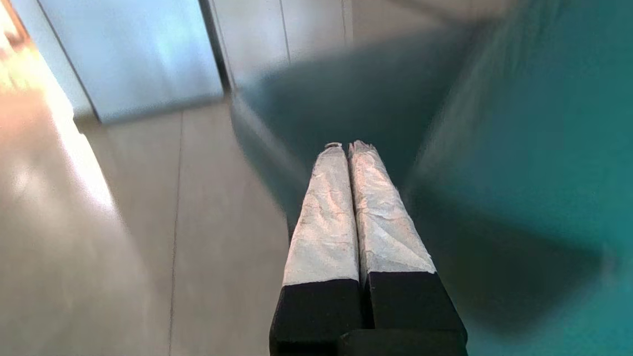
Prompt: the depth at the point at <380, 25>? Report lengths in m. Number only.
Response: 1.64

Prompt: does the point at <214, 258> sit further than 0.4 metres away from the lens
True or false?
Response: True

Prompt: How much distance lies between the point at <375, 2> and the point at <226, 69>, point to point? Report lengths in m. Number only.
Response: 0.83

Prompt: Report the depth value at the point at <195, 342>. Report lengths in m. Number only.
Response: 0.84

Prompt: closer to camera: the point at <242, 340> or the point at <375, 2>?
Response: point at <242, 340>

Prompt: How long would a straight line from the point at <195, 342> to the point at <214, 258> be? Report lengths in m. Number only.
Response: 0.26

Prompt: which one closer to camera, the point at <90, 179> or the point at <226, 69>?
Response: point at <90, 179>

